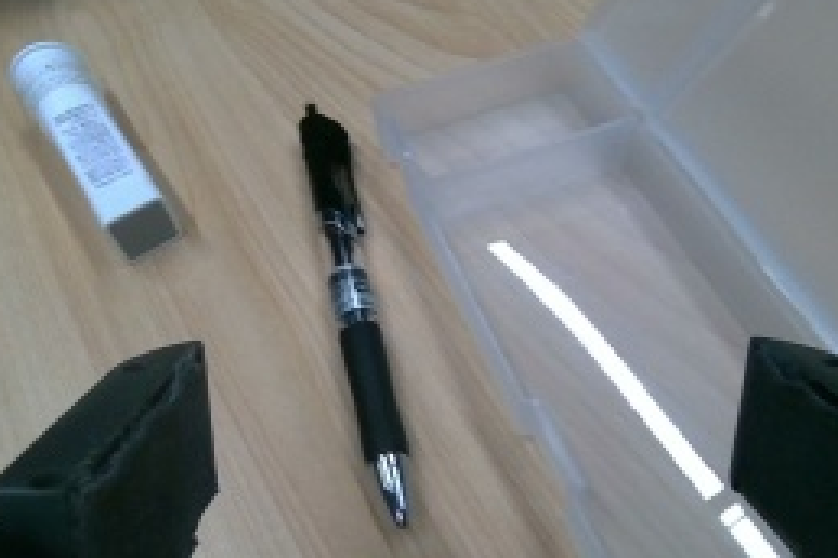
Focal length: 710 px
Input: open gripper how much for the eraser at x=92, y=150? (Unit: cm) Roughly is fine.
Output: 2 centimeters
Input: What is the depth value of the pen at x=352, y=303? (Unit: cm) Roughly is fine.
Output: 19 centimeters
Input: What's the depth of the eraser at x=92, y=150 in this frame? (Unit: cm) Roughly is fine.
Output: 22 centimeters
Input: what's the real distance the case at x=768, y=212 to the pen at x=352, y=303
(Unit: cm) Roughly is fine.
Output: 12 centimeters
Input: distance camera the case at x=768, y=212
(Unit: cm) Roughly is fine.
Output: 20 centimeters
